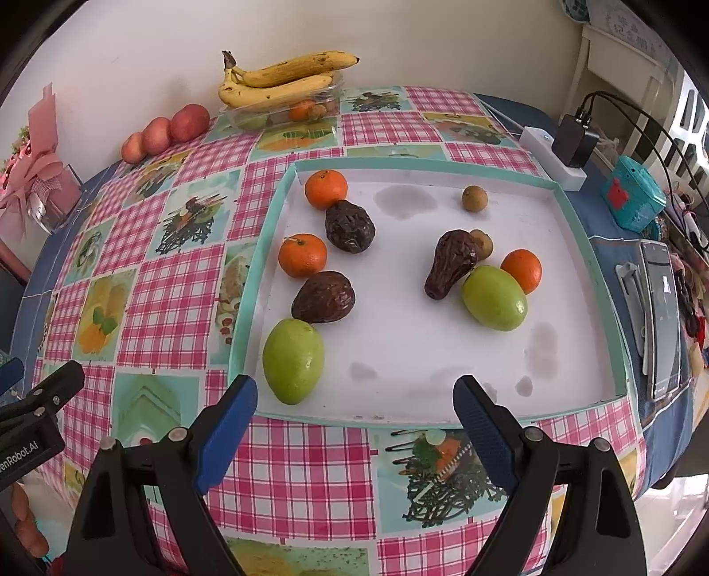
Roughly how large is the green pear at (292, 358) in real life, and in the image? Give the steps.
Actual size ~ 5.2 cm
Opposite edges: (282, 402), (302, 321)
Size in the image = sqrt((302 - 282)**2 + (402 - 321)**2) = 83 px
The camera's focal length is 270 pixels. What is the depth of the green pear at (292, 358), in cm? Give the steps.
Distance = focal length * actual size / size in the image = 270 * 5.2 / 83 = 16.9 cm
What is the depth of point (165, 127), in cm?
34.7
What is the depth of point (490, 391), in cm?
16.6
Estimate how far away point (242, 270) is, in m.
0.228
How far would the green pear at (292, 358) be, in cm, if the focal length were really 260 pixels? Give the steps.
Distance = focal length * actual size / size in the image = 260 * 5.2 / 83 = 16.3 cm
